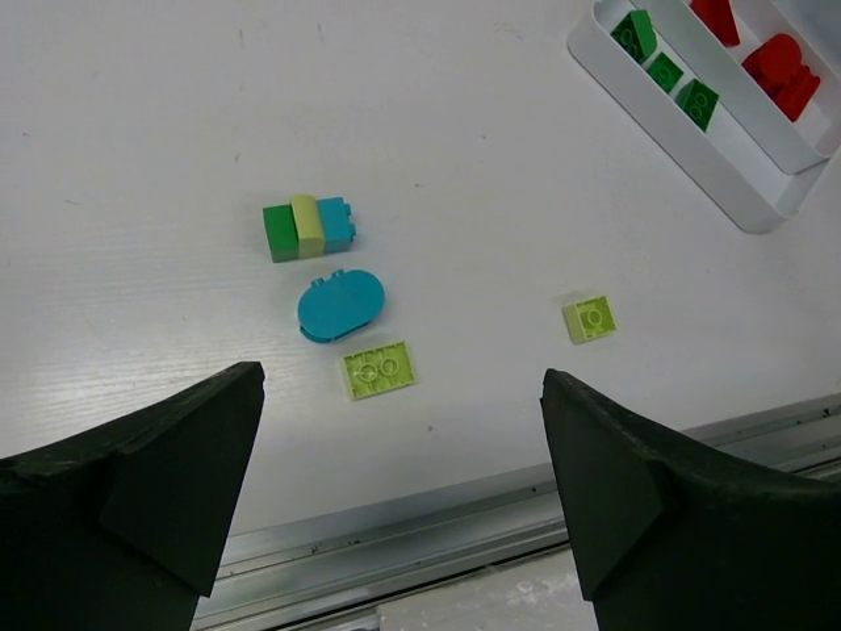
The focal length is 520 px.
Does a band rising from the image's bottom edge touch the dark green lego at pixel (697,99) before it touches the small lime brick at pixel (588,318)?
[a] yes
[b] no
[b] no
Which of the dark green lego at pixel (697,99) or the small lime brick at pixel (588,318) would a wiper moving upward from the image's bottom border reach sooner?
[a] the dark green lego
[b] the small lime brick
[b] the small lime brick
